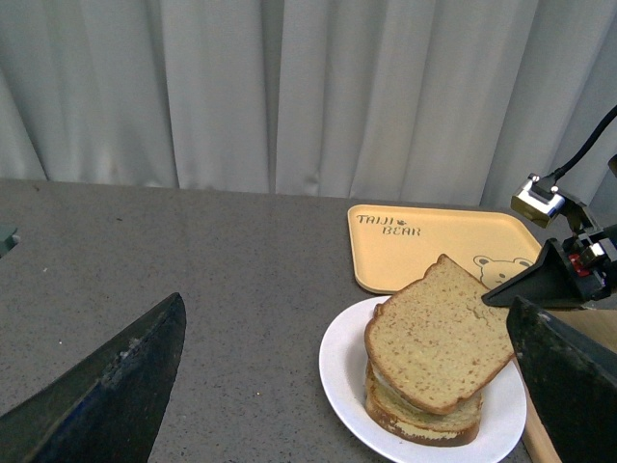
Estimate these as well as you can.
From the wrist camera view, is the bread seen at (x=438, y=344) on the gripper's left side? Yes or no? No
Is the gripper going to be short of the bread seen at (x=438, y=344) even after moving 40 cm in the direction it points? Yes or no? No
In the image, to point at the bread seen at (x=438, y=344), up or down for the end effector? down
